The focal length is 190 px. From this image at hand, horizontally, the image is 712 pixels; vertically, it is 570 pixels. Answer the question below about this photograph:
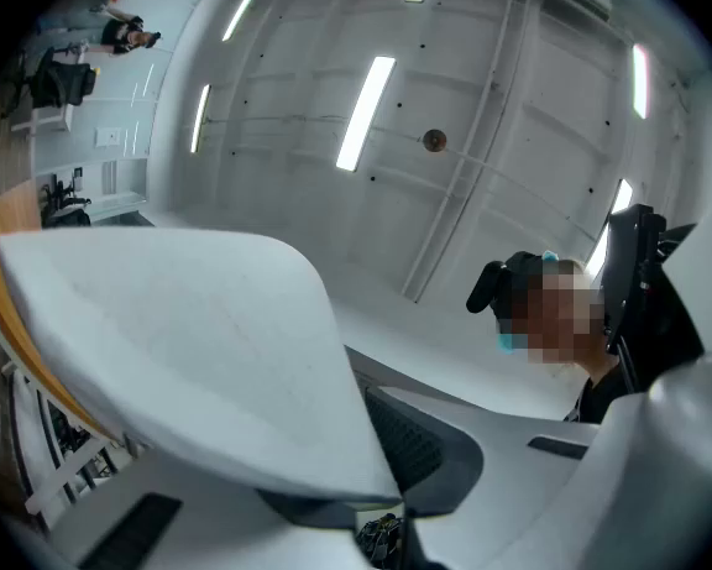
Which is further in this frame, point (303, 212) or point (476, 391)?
point (303, 212)

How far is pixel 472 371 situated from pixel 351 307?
1.443m

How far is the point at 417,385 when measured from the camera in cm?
129.7

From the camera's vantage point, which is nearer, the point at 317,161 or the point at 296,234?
the point at 317,161

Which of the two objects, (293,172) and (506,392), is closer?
(506,392)

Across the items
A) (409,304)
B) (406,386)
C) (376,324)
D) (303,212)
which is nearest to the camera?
(406,386)

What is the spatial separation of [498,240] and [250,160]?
388.5cm

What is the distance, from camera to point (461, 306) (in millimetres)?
2060

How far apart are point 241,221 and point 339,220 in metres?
1.790

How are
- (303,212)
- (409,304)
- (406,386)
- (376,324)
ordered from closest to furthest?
1. (406,386)
2. (376,324)
3. (409,304)
4. (303,212)

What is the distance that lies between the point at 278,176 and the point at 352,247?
5.508 feet

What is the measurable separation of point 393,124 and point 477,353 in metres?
2.830

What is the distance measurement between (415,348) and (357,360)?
2.072ft

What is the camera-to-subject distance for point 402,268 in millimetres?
2335

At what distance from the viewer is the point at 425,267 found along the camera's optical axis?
205.0 cm

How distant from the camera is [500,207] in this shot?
1.605 m

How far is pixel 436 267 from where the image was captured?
6.567 feet

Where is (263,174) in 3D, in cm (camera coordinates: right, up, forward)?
(-151.9, 181.9, 269.2)

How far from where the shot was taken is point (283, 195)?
269.5cm

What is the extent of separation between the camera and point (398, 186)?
2.053m

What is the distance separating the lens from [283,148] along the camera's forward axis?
243.8cm

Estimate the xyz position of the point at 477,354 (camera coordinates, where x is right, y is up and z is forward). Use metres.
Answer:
(1.370, -0.773, 1.777)

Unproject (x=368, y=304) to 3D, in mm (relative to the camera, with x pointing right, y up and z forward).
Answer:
(145, -223, 2077)
